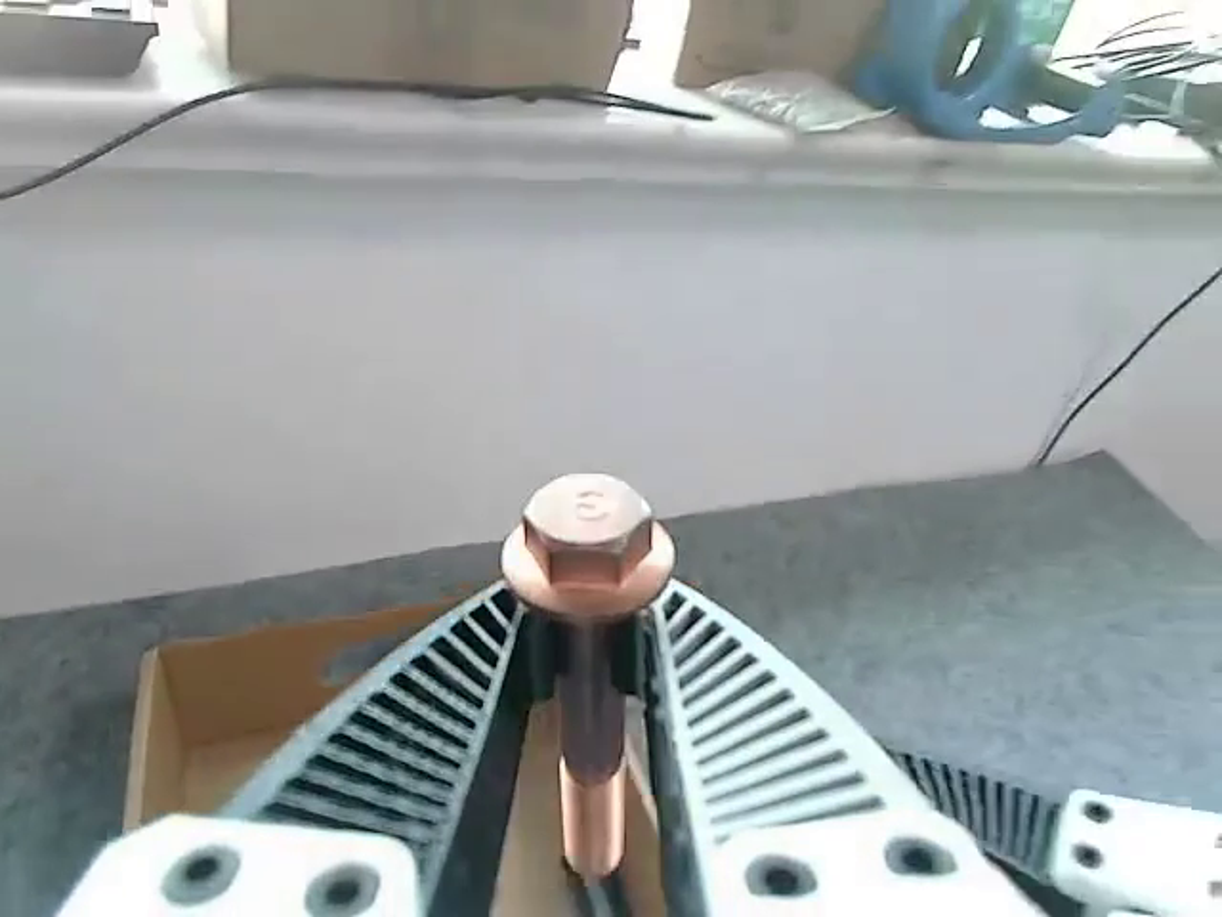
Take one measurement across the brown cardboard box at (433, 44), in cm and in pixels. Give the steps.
True span ~ 16.1 cm
Edges: (209, 44), (621, 44)
Span in pixels = 621 - 209 = 412 px
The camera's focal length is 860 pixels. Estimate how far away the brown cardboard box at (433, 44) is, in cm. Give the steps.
Depth = focal length * true span / span in pixels = 860 * 16.1 / 412 = 33.6 cm
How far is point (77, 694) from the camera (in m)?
0.428
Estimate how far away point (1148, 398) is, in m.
0.685
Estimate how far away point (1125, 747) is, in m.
0.465
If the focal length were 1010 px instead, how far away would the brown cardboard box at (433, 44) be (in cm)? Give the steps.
Depth = focal length * true span / span in pixels = 1010 * 16.1 / 412 = 39.5 cm
